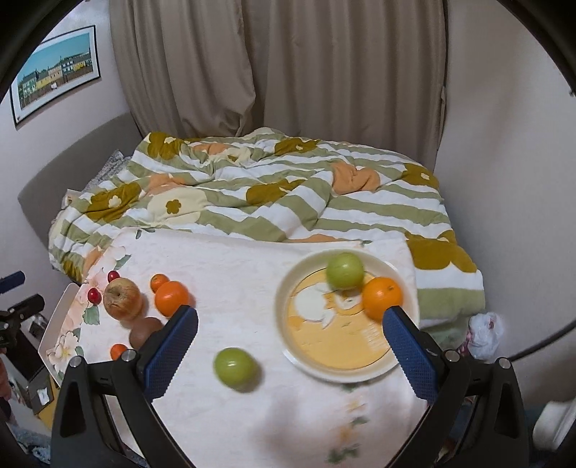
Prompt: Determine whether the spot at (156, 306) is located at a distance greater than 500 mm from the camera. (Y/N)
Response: N.

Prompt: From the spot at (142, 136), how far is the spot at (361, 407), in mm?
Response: 1964 mm.

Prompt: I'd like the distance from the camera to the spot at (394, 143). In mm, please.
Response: 1180 mm.

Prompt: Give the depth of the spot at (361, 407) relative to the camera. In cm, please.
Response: 20.2 cm.

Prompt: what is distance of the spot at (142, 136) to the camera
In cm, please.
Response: 130.4 cm.

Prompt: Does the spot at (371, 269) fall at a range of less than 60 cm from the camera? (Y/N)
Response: Y.

